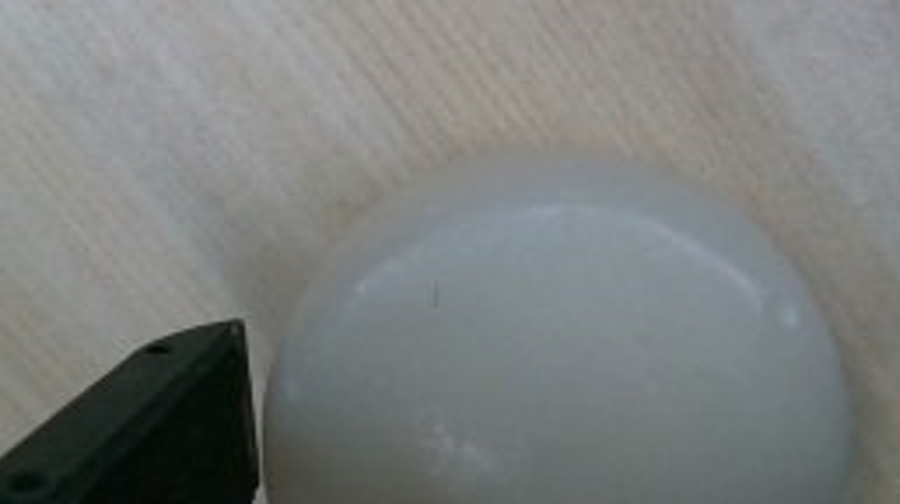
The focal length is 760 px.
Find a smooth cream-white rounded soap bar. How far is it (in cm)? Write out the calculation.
Location: (562, 421)
Edges: (267, 435), (849, 435)
Apparent size = 849 − 267 = 582 px
Real size ≈ 6.3 cm
Distance from the camera = focal length × real size / apparent size = 760 × 6.3 / 582 = 8.2 cm
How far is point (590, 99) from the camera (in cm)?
10.5
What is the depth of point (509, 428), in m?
0.077
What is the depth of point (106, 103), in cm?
10.4
